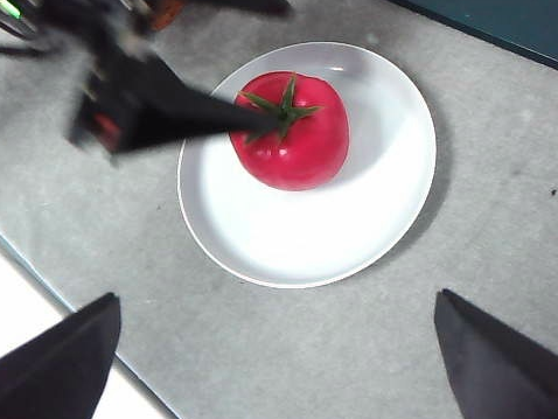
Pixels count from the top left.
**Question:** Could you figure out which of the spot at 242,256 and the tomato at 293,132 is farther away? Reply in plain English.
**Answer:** The spot at 242,256 is further.

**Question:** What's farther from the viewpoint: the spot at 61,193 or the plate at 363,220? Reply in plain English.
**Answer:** Probably the spot at 61,193.

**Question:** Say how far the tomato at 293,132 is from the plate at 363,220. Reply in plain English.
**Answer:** 8.1 centimeters or so.

